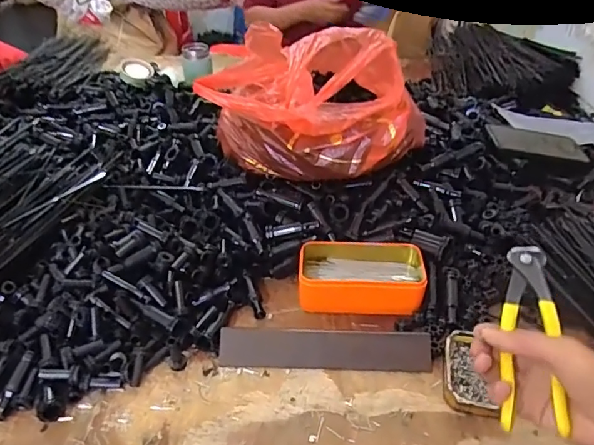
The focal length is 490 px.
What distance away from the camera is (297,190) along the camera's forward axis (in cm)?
65.4

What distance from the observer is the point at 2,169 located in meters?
0.60

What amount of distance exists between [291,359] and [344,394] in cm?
6.5

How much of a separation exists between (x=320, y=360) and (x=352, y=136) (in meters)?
0.26

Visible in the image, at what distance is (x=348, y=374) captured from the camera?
1.641ft

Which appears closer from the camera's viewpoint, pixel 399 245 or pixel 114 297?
pixel 114 297

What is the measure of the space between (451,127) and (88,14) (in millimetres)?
1850

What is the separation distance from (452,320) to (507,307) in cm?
10.3

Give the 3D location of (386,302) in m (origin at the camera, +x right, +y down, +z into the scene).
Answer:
(0.101, 0.090, 0.551)

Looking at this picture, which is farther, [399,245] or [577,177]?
[577,177]

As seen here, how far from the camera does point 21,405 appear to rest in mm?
463

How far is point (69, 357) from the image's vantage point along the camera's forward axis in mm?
481

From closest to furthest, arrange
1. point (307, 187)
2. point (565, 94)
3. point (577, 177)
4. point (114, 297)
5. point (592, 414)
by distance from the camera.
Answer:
point (592, 414) < point (114, 297) < point (307, 187) < point (577, 177) < point (565, 94)

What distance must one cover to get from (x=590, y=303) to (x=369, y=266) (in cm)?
24.6

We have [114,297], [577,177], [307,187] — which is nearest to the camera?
[114,297]

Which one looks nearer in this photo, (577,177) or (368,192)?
(368,192)

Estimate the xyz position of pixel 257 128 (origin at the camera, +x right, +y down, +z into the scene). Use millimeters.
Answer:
(-51, -121, 629)

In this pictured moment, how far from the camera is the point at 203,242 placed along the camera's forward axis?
604mm

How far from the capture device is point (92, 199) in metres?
0.63

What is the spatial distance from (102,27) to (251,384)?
6.599 ft

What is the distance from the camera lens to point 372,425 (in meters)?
0.46

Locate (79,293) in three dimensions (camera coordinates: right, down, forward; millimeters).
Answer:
(-238, 78, 537)

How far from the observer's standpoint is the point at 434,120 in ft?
2.53
